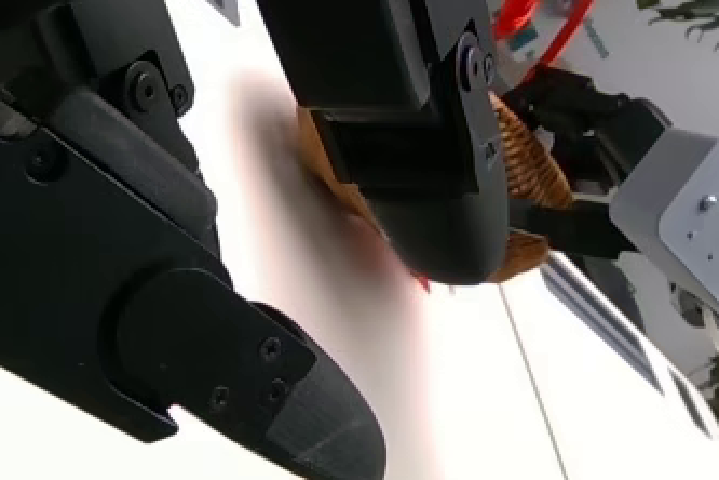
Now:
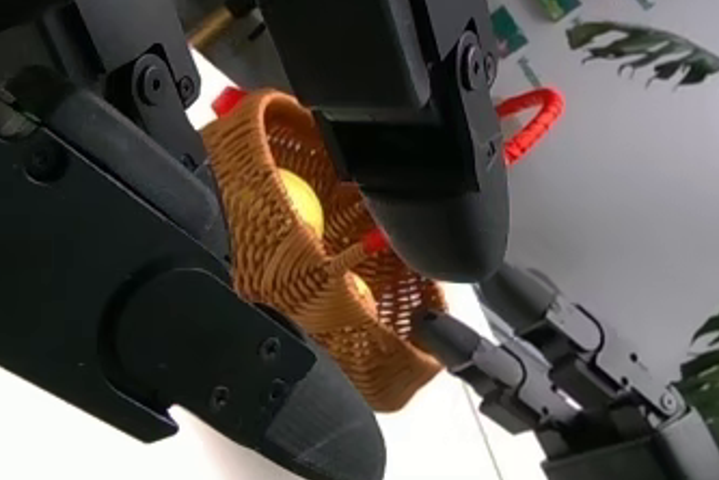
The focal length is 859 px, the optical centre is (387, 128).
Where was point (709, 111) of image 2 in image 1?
out of view
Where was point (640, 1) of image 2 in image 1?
out of view
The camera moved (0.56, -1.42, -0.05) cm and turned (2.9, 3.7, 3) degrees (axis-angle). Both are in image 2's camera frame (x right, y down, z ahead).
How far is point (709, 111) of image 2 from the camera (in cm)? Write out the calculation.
Match in image 1: out of view, so can't triangulate
Depth ≈ 275.9 cm
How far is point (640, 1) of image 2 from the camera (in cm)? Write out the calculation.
Match in image 1: out of view, so can't triangulate
Depth ≈ 307.9 cm
